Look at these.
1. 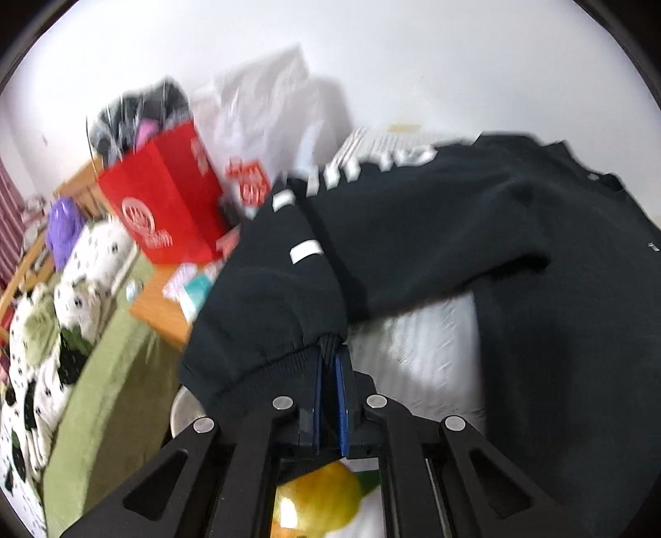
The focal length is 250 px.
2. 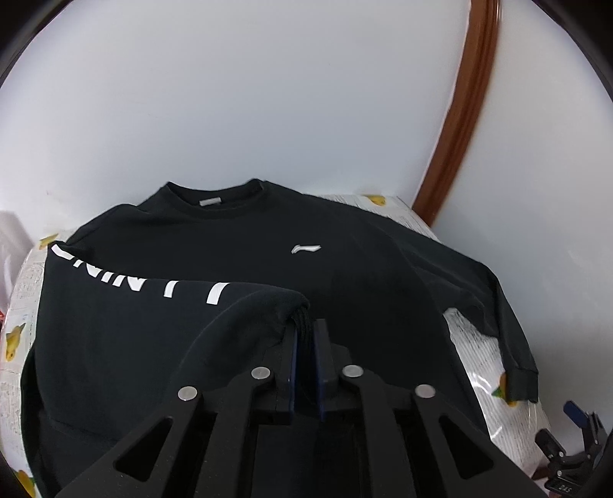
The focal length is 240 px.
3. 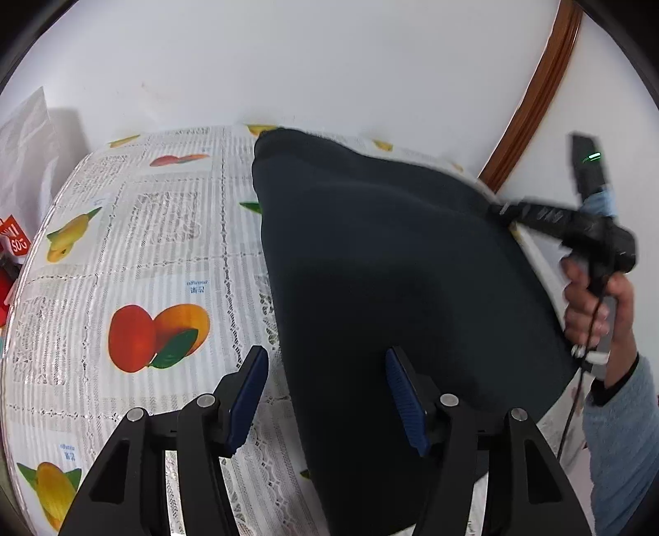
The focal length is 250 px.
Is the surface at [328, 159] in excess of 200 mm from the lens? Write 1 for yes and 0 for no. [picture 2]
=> 1
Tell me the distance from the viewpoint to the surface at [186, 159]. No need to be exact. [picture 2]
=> approximately 345 mm
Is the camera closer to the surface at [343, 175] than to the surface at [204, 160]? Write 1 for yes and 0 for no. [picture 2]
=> 0
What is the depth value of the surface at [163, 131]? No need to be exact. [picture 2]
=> approximately 291 mm
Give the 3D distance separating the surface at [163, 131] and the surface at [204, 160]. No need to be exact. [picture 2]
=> approximately 96 mm
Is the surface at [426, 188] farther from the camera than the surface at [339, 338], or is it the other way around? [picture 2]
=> the surface at [426, 188]
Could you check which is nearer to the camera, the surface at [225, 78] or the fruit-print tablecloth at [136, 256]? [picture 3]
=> the fruit-print tablecloth at [136, 256]
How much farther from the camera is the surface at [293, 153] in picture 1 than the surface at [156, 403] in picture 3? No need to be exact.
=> 243 mm
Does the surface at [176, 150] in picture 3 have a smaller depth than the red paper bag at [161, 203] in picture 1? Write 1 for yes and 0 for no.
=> 1
